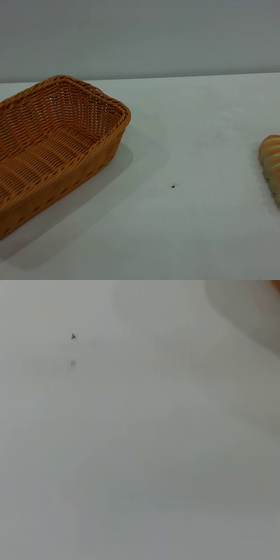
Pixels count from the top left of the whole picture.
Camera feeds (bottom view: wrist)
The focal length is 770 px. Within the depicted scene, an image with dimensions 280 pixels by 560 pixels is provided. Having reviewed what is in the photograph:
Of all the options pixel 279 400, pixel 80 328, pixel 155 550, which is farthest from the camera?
pixel 80 328

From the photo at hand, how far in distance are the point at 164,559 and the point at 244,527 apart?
1.93 inches

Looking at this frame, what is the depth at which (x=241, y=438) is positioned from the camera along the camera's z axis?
1.535 feet

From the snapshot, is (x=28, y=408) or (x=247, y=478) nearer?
(x=247, y=478)

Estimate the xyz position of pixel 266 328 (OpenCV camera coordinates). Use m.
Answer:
(0.083, -0.060, 0.502)

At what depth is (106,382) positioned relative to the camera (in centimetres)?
49.6

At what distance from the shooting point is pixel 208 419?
47.6 centimetres

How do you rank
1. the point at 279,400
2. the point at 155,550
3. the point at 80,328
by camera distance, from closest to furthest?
the point at 155,550 → the point at 279,400 → the point at 80,328

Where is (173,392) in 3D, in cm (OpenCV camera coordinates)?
(2.1, -1.7, 48.7)

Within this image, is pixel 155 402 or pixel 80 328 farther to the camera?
pixel 80 328

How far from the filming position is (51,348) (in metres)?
0.512

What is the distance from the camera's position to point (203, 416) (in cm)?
47.7

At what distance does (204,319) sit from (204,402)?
63mm

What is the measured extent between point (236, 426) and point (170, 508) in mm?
66

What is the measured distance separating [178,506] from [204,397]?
7.4 centimetres

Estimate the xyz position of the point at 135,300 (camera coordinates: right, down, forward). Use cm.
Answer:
(-0.3, -8.1, 52.3)

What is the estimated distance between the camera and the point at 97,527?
0.452 m

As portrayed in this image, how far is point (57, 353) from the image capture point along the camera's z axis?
1.673ft

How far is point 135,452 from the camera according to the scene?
0.471 meters

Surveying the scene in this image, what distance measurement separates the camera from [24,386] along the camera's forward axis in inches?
19.72

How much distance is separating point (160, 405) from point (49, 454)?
0.075 meters

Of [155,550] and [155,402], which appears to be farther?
[155,402]

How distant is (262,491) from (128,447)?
0.284ft
